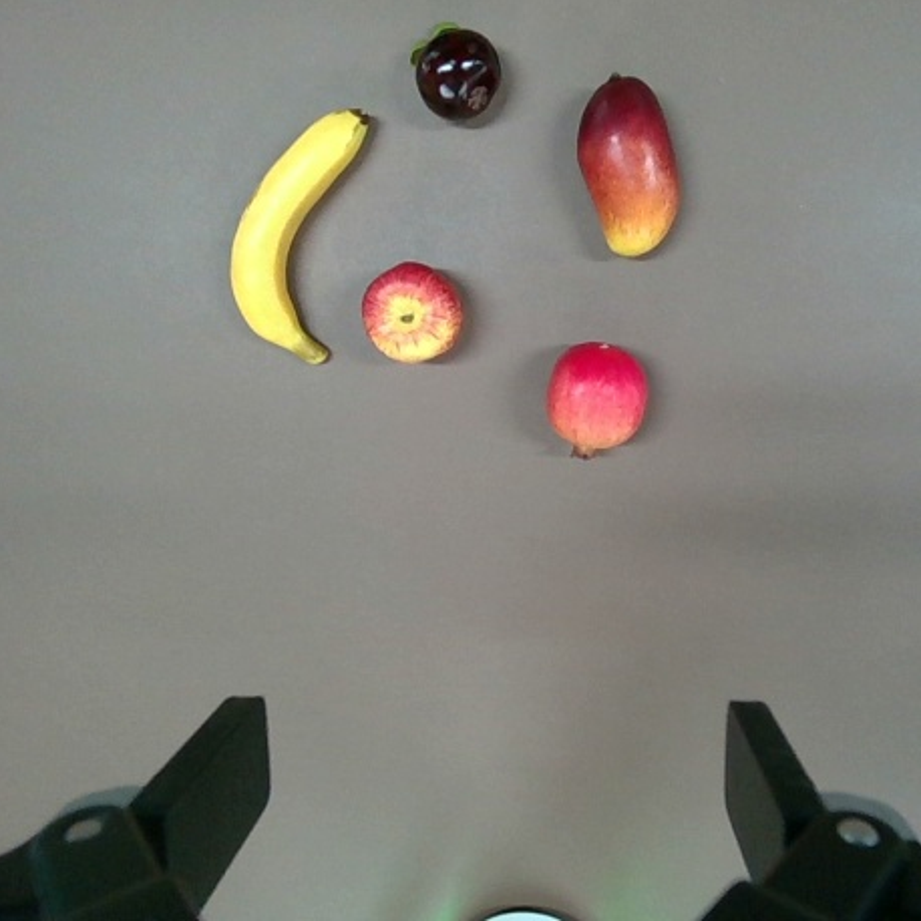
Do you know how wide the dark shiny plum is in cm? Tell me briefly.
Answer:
It measures about 6.1 centimeters.
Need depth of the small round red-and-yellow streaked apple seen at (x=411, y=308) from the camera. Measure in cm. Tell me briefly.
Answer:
Depth: 55.6 centimeters.
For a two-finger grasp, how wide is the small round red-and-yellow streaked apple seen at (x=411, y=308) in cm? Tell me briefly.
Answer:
The small round red-and-yellow streaked apple seen at (x=411, y=308): about 7.1 centimeters.
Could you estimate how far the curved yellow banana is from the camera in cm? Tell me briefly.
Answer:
Somewhere near 56.5 centimeters.
